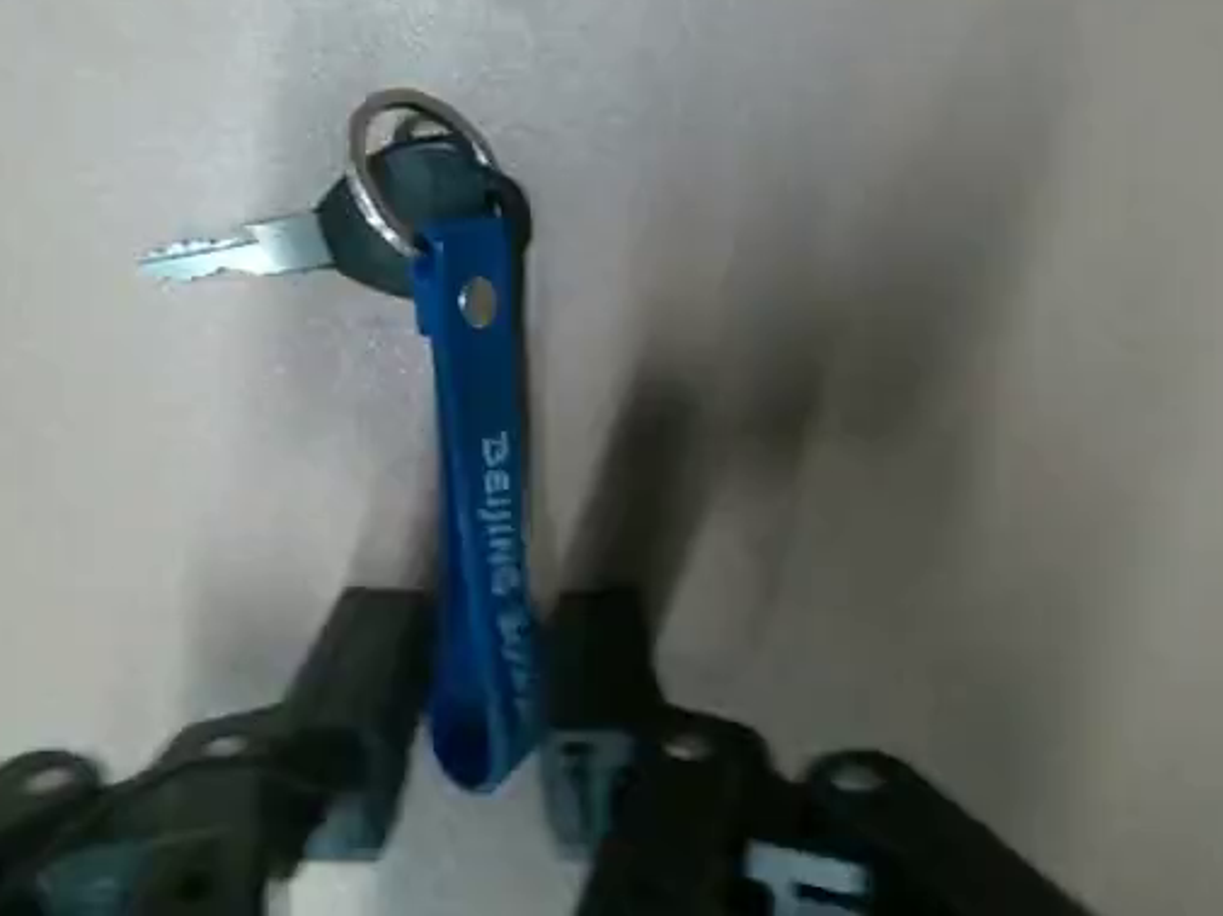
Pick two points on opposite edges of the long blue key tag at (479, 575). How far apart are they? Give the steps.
Real size ≈ 8.9 cm
Endpoints: (466, 219), (487, 788)
Apparent size = √((487 - 466)² + (788 - 219)²) = 569 px
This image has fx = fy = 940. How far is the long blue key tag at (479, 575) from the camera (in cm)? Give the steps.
Distance from the camera = focal length · real size / apparent size = 940 · 8.9 / 569 = 14.7 cm
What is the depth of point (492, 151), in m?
0.157
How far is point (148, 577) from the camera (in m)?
0.167
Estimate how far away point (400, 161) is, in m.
0.146
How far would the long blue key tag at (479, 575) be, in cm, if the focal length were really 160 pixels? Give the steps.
Distance from the camera = focal length · real size / apparent size = 160 · 8.9 / 569 = 2.5 cm
